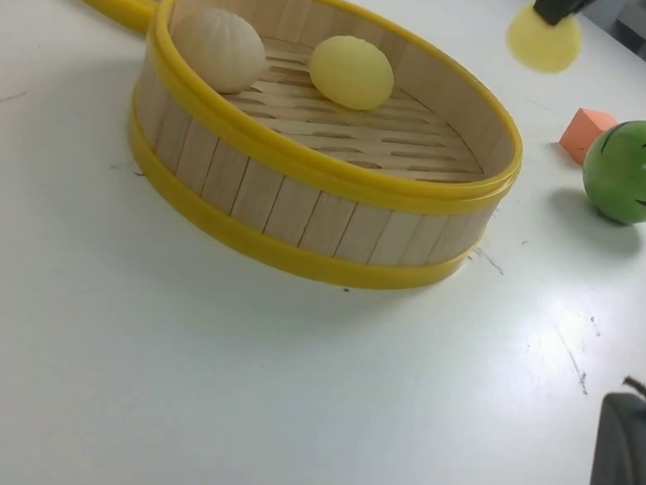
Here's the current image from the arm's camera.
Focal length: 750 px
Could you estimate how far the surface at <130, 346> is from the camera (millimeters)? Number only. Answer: 311
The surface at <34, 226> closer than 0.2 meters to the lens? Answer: No
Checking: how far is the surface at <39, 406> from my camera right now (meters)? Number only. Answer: 0.276
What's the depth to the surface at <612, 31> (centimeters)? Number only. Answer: 132.7
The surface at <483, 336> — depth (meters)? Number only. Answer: 0.400
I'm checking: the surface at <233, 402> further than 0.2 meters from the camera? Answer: Yes
